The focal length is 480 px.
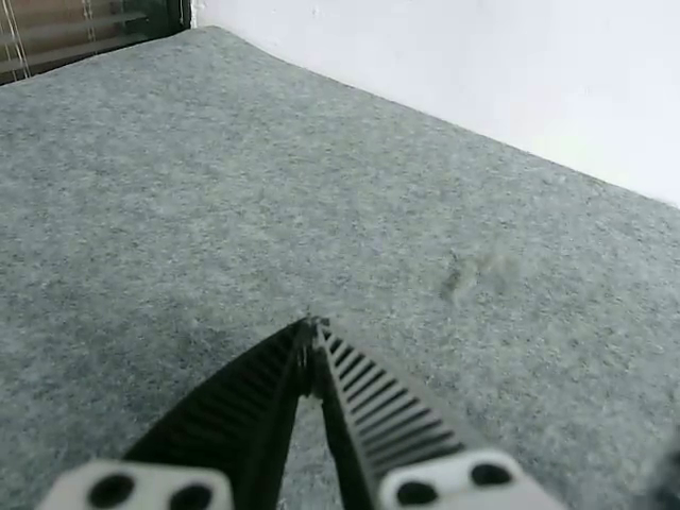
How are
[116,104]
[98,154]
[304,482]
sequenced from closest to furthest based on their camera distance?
1. [304,482]
2. [98,154]
3. [116,104]

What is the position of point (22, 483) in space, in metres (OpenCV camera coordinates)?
(-0.125, 0.090, 0.188)

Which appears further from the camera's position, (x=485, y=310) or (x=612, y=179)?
(x=612, y=179)

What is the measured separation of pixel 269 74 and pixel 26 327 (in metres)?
0.35

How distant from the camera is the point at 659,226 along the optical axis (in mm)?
382

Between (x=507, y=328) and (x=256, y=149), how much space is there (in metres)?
0.24

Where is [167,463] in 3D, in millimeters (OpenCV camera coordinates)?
(-28, 34, 79)

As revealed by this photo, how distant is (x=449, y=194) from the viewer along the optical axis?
377 millimetres

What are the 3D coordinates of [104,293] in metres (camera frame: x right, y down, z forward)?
(-0.129, 0.021, 0.262)

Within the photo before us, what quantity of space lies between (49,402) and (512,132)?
41.3cm

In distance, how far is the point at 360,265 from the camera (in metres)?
0.30

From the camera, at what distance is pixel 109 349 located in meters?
0.24

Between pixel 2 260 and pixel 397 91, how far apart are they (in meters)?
0.37

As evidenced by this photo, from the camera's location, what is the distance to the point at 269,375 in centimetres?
10.6

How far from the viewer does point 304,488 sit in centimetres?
20.1

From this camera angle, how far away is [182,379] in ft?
0.76

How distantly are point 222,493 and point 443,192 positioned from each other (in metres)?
0.33

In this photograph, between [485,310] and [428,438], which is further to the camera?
[485,310]

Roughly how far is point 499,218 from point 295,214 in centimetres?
15.5

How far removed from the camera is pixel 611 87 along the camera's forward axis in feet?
1.27

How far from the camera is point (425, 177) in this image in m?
0.39

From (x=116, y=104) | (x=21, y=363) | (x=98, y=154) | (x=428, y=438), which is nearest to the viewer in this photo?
(x=428, y=438)

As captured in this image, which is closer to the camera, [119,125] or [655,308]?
[655,308]
